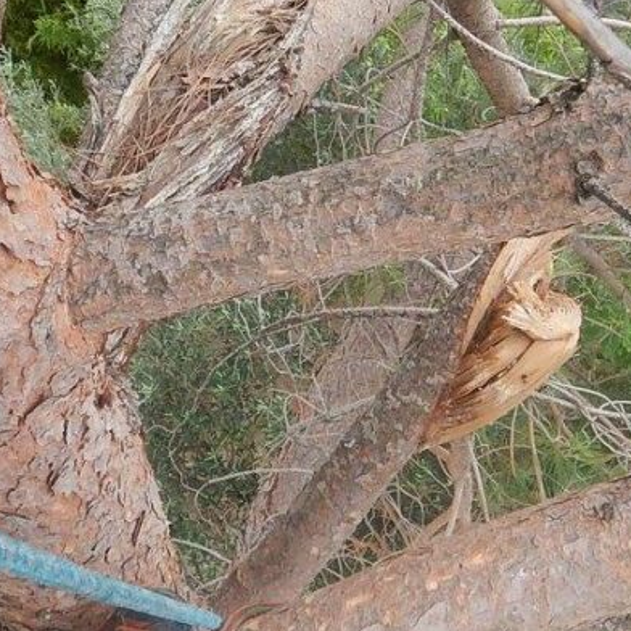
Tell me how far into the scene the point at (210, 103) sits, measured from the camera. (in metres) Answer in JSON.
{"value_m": 1.7}
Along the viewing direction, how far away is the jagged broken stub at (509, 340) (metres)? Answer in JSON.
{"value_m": 1.3}
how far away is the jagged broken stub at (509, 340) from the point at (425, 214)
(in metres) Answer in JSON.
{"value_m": 0.3}
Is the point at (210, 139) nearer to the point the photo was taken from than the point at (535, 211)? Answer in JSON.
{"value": false}
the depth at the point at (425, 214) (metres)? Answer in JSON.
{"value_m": 1.0}
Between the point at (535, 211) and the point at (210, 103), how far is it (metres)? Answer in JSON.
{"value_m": 0.8}
